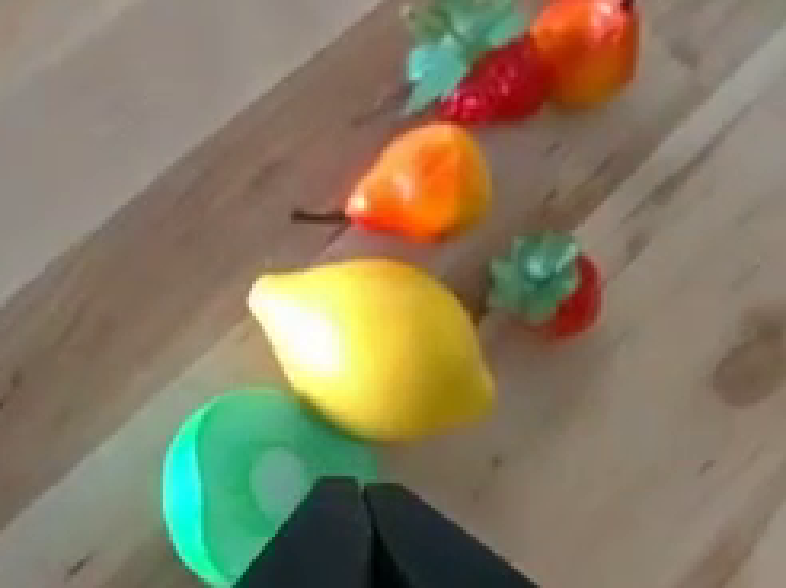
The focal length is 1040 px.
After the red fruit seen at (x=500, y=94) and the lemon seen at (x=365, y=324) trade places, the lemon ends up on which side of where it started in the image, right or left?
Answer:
Right.
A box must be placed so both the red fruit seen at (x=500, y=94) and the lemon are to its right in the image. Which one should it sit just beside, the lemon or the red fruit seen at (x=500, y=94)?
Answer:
The lemon.
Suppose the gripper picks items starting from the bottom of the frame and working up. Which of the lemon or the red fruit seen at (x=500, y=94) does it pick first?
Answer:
The lemon.
